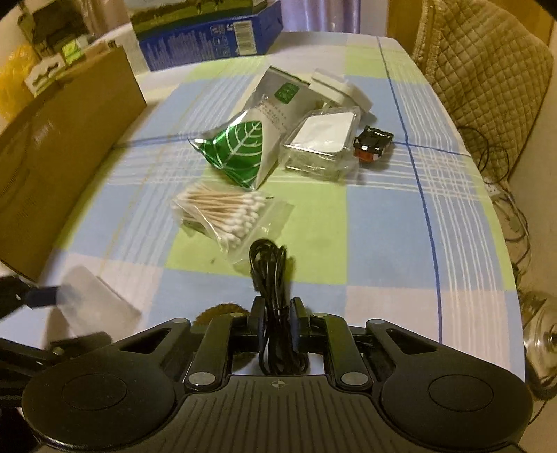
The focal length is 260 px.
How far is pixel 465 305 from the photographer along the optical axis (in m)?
0.160

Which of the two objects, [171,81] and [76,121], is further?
[171,81]

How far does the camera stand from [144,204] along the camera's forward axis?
0.248 metres

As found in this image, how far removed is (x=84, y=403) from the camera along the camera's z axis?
38mm

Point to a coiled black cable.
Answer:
(270, 268)

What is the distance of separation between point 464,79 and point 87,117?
2.498 ft

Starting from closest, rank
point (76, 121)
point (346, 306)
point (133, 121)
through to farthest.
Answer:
1. point (346, 306)
2. point (76, 121)
3. point (133, 121)

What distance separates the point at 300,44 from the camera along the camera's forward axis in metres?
0.437

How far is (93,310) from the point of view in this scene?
18.9cm

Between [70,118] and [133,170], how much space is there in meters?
0.120

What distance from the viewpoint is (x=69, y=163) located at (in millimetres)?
242

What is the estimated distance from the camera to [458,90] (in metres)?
0.444

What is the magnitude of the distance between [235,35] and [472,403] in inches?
22.18

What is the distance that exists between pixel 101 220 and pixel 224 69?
344 millimetres

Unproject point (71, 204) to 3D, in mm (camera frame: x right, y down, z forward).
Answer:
(-271, -48, 260)

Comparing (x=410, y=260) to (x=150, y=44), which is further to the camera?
(x=150, y=44)

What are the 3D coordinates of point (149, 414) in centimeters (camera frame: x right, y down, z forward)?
(-2.7, 3.6, 4.1)

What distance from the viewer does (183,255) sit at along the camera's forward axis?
0.211 meters
